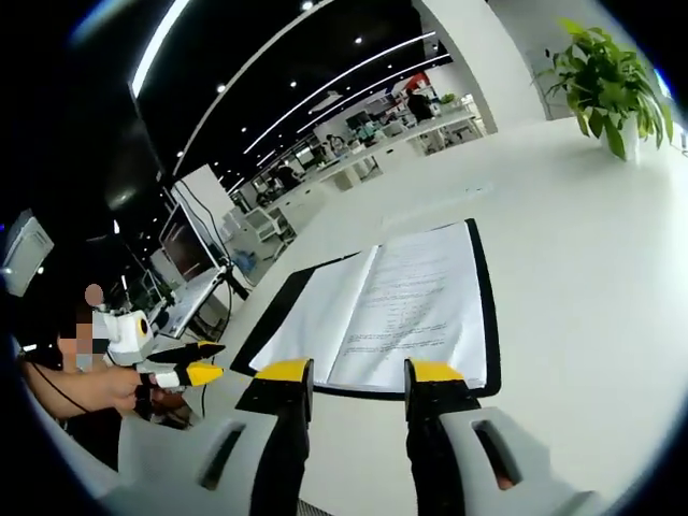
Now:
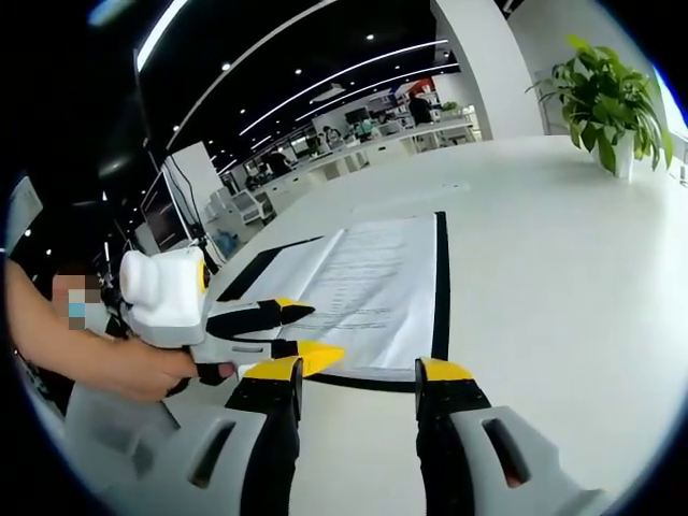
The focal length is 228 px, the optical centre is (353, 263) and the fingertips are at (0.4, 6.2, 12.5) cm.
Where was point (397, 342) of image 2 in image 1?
[456, 357]
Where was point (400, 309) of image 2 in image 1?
[453, 324]
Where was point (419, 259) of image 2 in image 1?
[461, 271]
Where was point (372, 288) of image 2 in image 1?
[422, 306]
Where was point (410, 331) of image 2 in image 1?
[466, 344]
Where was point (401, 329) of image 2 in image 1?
[458, 343]
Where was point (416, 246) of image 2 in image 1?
[455, 258]
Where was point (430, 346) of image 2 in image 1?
[485, 355]
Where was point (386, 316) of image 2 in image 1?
[442, 332]
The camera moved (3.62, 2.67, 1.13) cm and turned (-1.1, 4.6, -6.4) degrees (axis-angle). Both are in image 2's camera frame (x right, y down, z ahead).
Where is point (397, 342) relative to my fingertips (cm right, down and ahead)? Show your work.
Same point in image 1: (456, 357)
Lens distortion: too large to triangulate
Depth ~ 18.9 cm
Right of the camera ~ 3.9 cm
Down from the camera ~ 7.0 cm
From the fingertips = (right, down, depth) - fingertips = (3.9, 7.0, 18.9) - (0.4, 6.2, 12.5) = (3.5, 0.8, 6.4) cm
Between the fingers? no
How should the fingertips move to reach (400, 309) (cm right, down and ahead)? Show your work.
Same point in image 1: (453, 324)
Lens distortion: too large to triangulate
Depth ~ 22.3 cm
Right of the camera ~ 4.8 cm
Down from the camera ~ 4.6 cm
From the fingertips = (right, down, depth) - fingertips = (4.8, 4.6, 22.3) - (0.4, 6.2, 12.5) = (4.4, -1.6, 9.8) cm
Between the fingers? no
